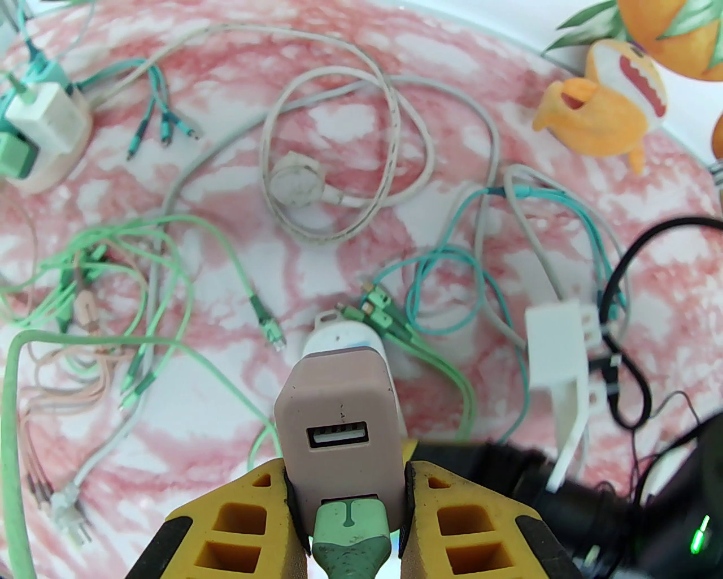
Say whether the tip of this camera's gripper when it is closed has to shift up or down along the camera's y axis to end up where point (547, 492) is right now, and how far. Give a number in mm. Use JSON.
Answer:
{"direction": "down", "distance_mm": 47}

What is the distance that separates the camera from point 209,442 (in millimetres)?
232

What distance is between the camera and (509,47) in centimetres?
32.3

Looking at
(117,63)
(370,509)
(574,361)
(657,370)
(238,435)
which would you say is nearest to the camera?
(370,509)

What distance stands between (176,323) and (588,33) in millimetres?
514

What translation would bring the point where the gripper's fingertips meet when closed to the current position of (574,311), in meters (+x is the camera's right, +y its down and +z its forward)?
(0.116, -0.036, 0.074)

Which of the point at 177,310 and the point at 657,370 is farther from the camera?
the point at 657,370

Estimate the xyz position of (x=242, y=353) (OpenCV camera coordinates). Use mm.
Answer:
(-72, 41, 244)

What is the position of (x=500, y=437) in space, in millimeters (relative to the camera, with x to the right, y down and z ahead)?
(115, 112, 261)

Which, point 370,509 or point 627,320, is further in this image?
point 627,320

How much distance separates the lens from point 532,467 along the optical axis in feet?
0.500

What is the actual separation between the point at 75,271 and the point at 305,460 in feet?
0.769

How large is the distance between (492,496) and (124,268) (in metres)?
0.261

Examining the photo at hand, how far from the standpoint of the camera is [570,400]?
0.513 ft

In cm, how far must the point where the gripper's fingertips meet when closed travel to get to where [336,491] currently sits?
1.9

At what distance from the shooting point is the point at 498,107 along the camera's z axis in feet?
0.995

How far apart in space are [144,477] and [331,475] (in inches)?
9.00

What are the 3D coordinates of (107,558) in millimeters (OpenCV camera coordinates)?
(-204, 224, 199)

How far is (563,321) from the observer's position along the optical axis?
0.167 metres

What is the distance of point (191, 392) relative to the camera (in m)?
0.235

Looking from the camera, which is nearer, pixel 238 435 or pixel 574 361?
pixel 574 361

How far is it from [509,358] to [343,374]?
0.748ft

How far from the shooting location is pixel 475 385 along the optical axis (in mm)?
264

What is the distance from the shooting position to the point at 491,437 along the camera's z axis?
0.852 ft

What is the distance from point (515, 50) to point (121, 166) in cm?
40.8

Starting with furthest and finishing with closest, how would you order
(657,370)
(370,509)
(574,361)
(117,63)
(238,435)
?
(657,370), (117,63), (238,435), (574,361), (370,509)

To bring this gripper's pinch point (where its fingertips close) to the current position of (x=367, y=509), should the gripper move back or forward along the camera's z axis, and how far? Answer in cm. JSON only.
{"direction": "back", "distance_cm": 2.2}
